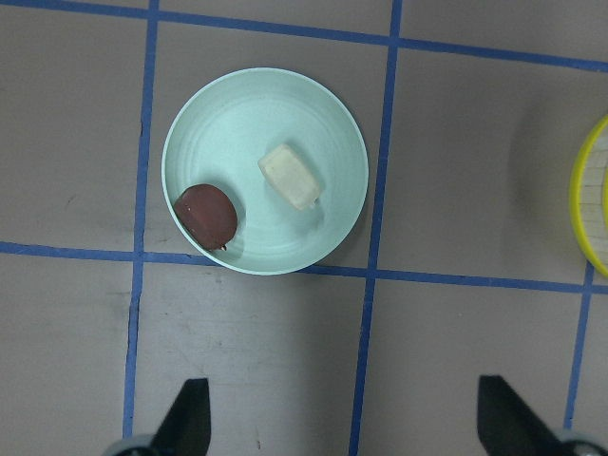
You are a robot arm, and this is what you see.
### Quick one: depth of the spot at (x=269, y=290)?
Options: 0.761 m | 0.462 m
0.462 m

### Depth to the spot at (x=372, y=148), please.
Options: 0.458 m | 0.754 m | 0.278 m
0.458 m

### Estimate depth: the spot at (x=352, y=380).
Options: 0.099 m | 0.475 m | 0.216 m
0.475 m

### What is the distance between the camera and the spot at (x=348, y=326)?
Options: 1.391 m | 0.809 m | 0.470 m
0.470 m

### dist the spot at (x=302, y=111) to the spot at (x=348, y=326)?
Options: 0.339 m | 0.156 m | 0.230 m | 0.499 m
0.230 m

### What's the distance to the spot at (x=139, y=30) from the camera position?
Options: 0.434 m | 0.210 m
0.434 m

